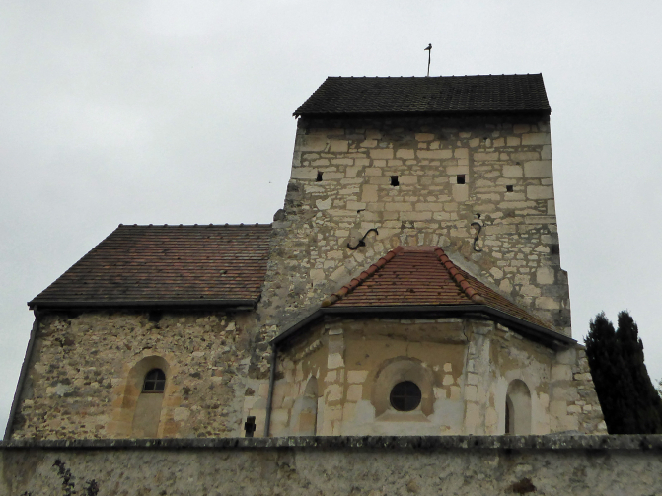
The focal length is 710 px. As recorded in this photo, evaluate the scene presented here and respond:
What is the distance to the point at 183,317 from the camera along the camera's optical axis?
12505 mm

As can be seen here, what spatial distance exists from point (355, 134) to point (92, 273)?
578 cm

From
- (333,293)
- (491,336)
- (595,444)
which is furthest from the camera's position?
(333,293)

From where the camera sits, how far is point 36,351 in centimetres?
1252

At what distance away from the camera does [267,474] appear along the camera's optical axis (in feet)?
19.0

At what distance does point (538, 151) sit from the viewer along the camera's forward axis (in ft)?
42.9

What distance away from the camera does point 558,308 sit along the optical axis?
11518 millimetres

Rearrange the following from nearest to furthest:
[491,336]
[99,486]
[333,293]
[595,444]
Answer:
[595,444]
[99,486]
[491,336]
[333,293]

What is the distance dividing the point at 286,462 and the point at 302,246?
7313mm

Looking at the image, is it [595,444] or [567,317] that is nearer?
[595,444]

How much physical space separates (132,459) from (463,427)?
15.2 feet

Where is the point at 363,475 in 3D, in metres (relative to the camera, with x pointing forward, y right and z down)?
(5.53, 0.26, 1.79)

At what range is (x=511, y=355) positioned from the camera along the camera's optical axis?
10247 mm

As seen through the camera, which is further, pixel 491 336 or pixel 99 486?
pixel 491 336

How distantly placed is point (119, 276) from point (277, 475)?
28.5 ft

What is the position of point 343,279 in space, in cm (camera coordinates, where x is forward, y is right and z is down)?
(1242, 23, 55)

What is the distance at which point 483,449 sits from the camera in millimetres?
5365

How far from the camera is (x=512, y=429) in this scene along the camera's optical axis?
1026 cm

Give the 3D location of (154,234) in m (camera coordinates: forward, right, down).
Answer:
(15.47, -3.86, -0.30)

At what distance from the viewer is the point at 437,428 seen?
937 cm

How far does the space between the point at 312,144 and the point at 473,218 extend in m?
3.47

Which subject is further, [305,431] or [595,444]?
[305,431]

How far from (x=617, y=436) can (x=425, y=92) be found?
10.8 metres
